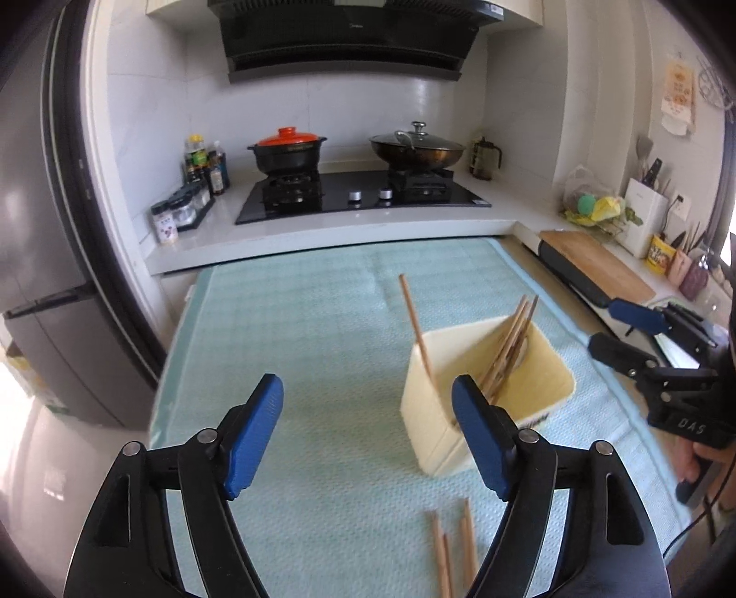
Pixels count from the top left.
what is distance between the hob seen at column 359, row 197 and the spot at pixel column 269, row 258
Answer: roughly 11.7 in
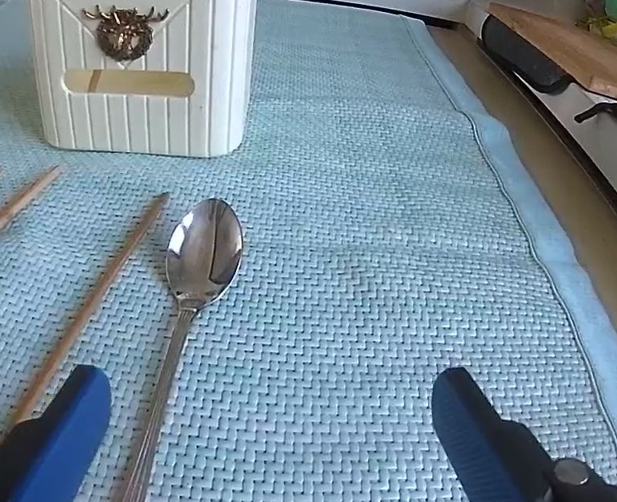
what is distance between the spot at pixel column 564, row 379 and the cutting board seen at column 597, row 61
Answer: roughly 17.2 in
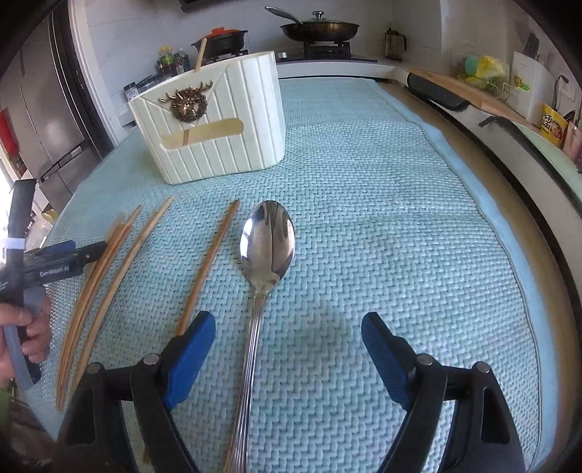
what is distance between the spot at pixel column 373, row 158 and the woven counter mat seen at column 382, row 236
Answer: roughly 4.8 in
